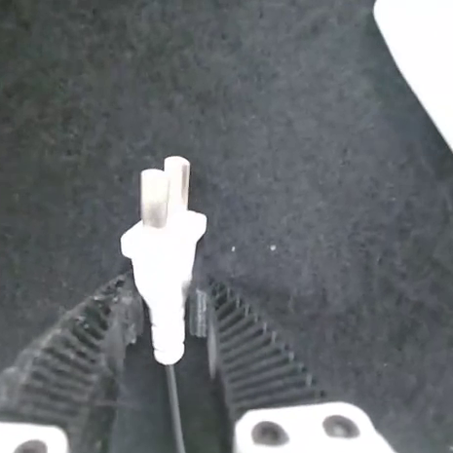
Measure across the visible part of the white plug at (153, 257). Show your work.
Actual size ≈ 1.9 cm
Endpoints: (122, 252), (193, 264)
Size in the image = √((193 - 122)² + (264 - 252)²) = 72 px
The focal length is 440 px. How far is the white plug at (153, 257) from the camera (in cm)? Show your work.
Depth = focal length × actual size / size in the image = 440 × 1.9 / 72 = 11.6 cm
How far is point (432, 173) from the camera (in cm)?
11.7
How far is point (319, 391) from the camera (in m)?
0.084
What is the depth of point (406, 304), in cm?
12.4
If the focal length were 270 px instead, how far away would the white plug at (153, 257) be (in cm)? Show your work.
Depth = focal length × actual size / size in the image = 270 × 1.9 / 72 = 7.1 cm
